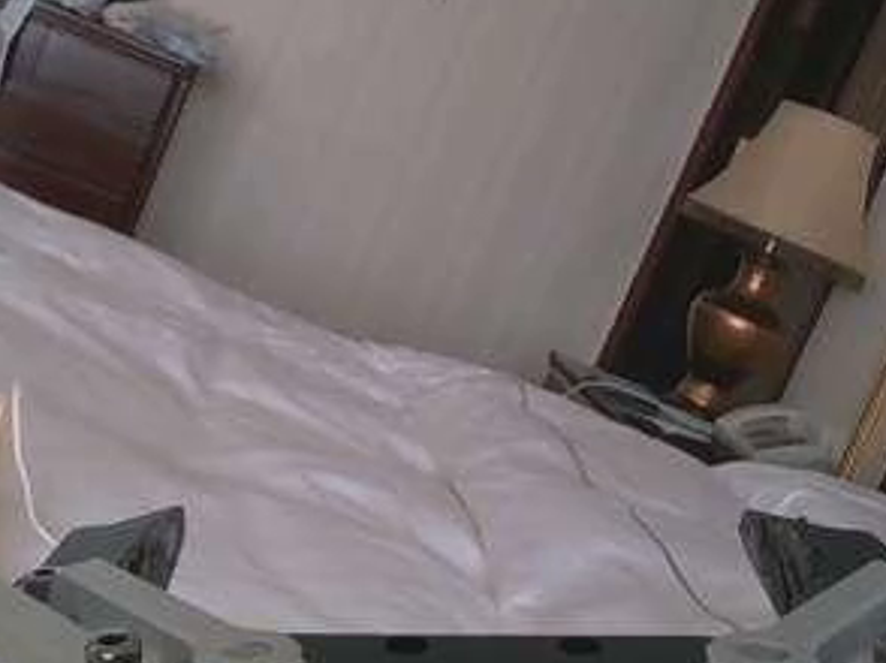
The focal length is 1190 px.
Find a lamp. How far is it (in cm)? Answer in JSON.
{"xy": [794, 185], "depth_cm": 252.9}
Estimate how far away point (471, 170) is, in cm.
390.1
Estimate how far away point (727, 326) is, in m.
2.63
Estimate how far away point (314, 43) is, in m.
3.77
